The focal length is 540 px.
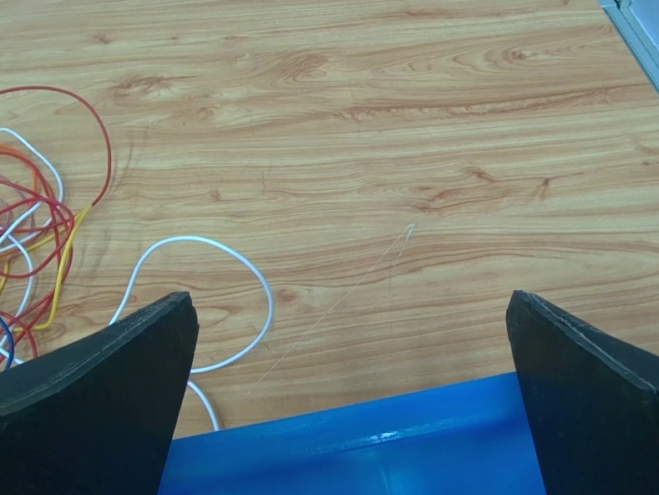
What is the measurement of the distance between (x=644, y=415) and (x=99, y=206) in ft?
1.036

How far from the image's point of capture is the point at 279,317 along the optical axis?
0.280 m

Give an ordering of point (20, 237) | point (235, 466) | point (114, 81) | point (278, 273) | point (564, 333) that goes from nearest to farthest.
point (564, 333), point (235, 466), point (278, 273), point (20, 237), point (114, 81)

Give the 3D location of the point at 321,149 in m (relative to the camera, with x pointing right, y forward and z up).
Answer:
(-0.005, 0.347, 0.063)

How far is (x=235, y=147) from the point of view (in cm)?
35.0

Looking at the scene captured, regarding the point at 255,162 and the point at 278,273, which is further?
the point at 255,162

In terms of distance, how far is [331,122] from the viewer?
0.359 metres

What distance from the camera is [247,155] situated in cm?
34.7

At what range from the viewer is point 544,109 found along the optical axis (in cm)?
35.7

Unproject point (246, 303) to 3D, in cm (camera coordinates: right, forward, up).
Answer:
(-4.3, 28.5, -3.0)

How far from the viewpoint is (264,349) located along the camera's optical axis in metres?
0.270

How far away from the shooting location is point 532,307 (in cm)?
13.1

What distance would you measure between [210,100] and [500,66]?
0.209 meters

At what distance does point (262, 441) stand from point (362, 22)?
368mm

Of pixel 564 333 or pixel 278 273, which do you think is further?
pixel 278 273

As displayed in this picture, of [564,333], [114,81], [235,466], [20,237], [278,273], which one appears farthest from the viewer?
[114,81]

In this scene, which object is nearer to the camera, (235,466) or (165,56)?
(235,466)

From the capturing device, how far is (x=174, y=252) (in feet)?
1.006

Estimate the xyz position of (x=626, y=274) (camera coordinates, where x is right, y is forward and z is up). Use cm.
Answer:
(16.0, 28.2, -1.5)

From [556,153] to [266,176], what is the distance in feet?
0.602

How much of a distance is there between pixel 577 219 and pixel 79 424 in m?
0.286

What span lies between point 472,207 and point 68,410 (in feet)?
0.864

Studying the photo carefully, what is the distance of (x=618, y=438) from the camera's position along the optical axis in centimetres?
8.6
